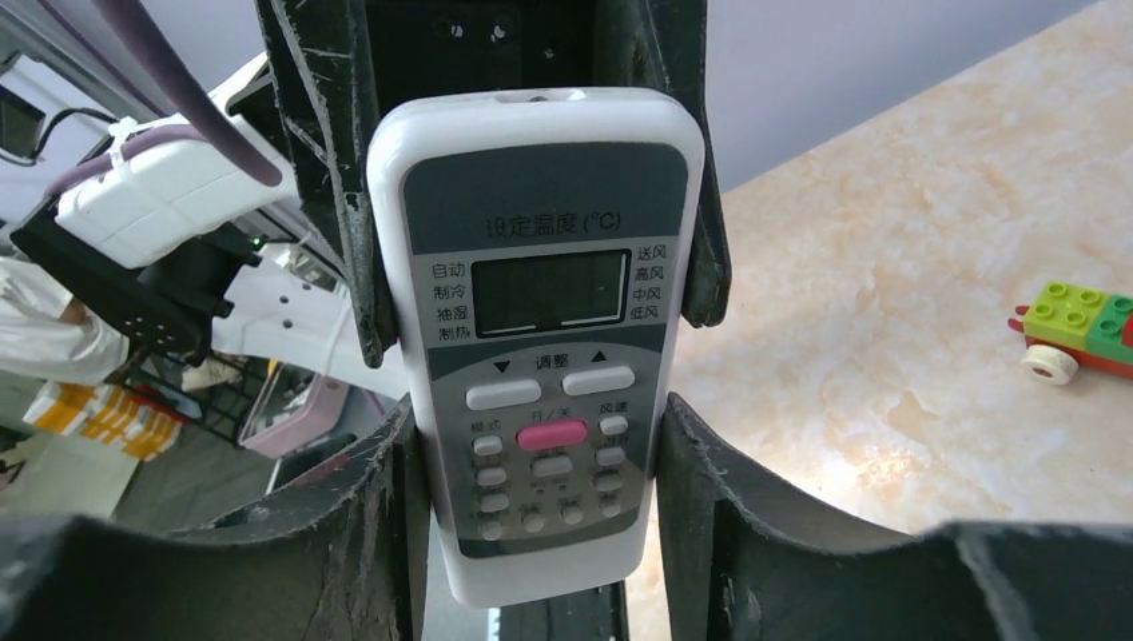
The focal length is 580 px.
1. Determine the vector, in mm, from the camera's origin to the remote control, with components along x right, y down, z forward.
-5, -21, 88
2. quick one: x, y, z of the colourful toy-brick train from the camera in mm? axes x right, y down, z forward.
300, 1, 336
